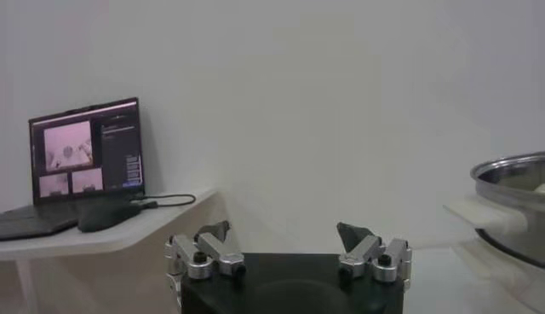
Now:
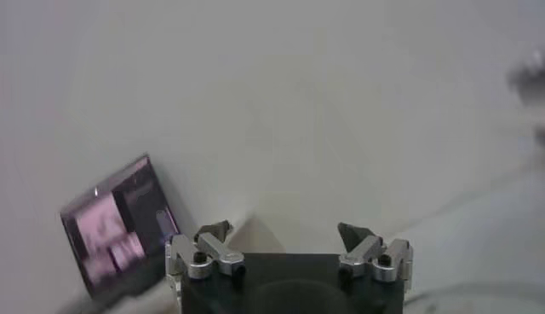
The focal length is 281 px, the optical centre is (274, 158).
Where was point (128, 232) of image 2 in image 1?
[93, 164]
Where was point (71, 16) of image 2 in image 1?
out of view
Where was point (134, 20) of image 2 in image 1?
out of view
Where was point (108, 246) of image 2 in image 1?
[69, 169]
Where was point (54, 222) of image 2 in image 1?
[20, 126]
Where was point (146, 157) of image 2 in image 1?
[135, 100]
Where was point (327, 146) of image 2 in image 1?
[308, 156]
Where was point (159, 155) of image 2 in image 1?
[149, 103]
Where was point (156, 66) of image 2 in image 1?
[176, 16]
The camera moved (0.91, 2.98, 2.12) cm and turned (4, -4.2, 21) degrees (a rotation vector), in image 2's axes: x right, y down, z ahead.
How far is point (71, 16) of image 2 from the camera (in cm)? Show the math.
In image 1: out of view, so can't triangulate
Depth ≈ 75.3 cm
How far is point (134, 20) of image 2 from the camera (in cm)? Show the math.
In image 1: out of view, so can't triangulate
Depth ≈ 71.4 cm
